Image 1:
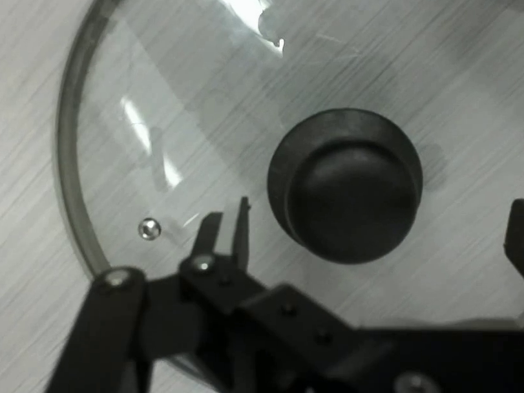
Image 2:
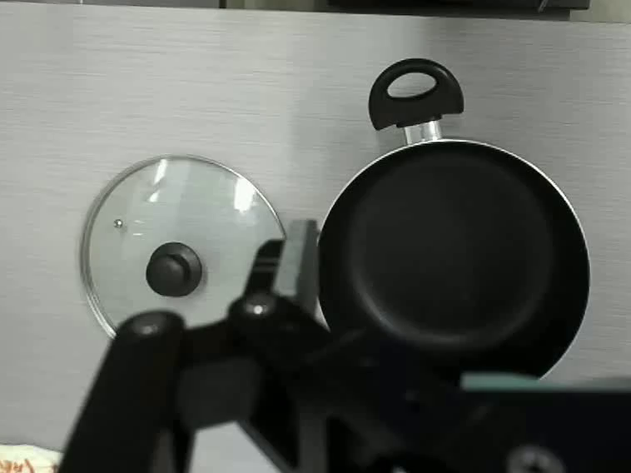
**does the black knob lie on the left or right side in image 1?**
Right

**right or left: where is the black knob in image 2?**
Left

